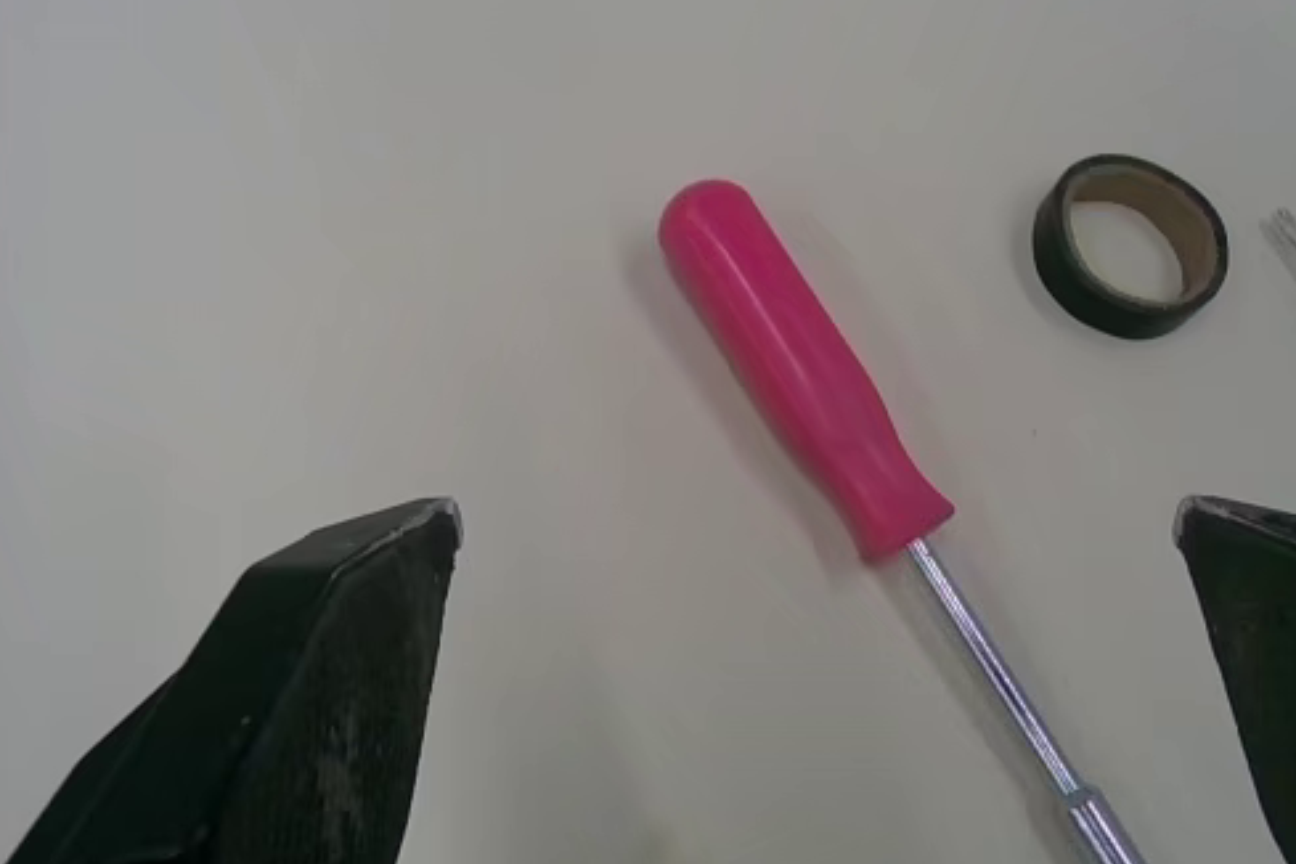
Input: If you crop this photo from the bottom edge upward, is the dark tape roll at (1103,178) the last of the two to be cut away, compared with the pink screwdriver handle at (801,375)?
Output: Yes
Input: A horizontal scan of the image sees the dark tape roll at (1103,178) before the pink screwdriver handle at (801,375). At which edge, left or right, does the scan finish?
Output: Left
Input: After rotating the image 180 degrees, does the pink screwdriver handle at (801,375) appear to the left of the dark tape roll at (1103,178)?
Output: No
